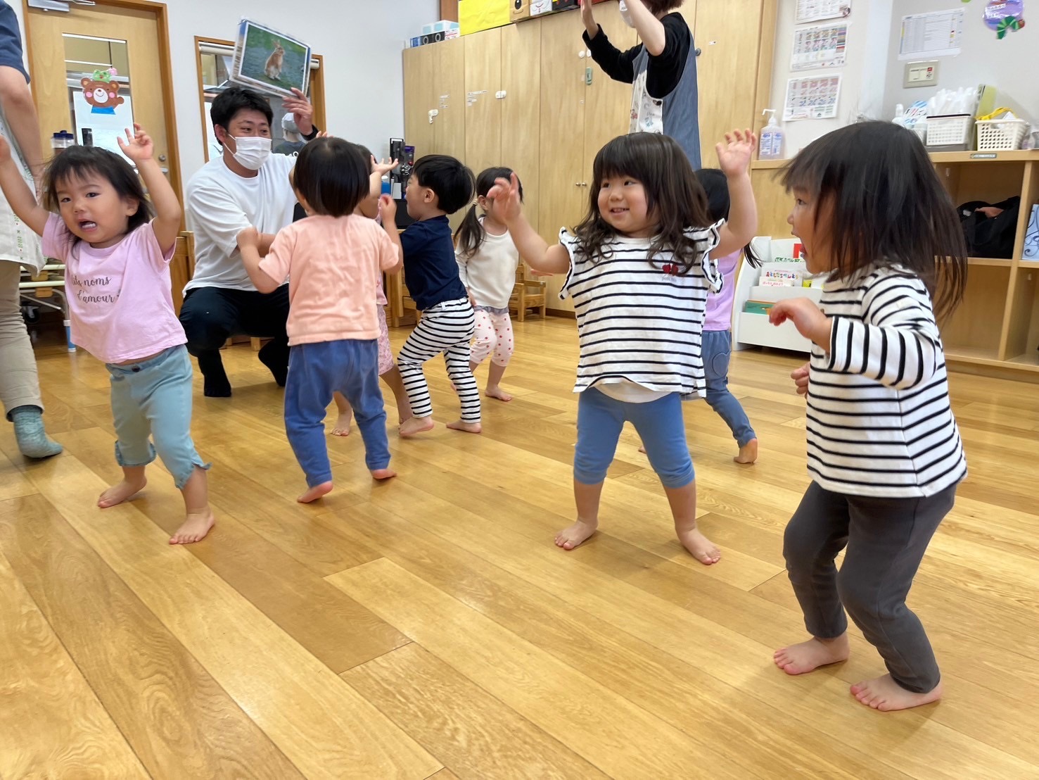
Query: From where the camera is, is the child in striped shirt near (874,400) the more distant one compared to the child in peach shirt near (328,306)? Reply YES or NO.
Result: NO
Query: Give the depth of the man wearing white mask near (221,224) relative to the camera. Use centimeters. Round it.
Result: 319 centimeters
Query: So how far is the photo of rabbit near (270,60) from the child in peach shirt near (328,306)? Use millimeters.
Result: 1267 millimeters
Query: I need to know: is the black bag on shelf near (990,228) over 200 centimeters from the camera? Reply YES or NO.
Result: YES
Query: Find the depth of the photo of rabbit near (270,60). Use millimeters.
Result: 3353 millimeters
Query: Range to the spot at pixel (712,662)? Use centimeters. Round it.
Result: 192 centimeters
